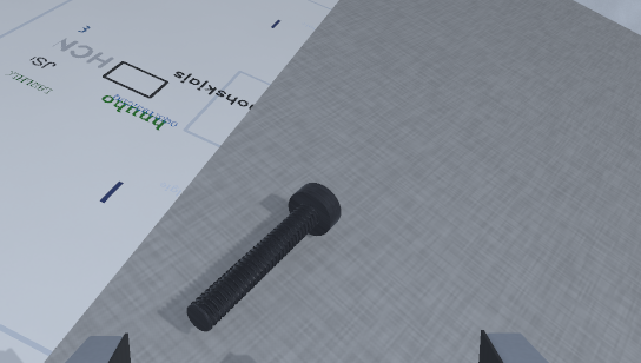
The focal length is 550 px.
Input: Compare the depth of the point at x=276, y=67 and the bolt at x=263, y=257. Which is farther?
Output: point at x=276, y=67
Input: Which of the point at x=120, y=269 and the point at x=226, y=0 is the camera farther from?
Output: point at x=226, y=0
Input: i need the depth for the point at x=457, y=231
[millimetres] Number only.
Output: 191
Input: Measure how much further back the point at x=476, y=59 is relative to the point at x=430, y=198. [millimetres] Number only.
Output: 90
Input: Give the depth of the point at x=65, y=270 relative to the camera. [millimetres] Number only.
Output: 138
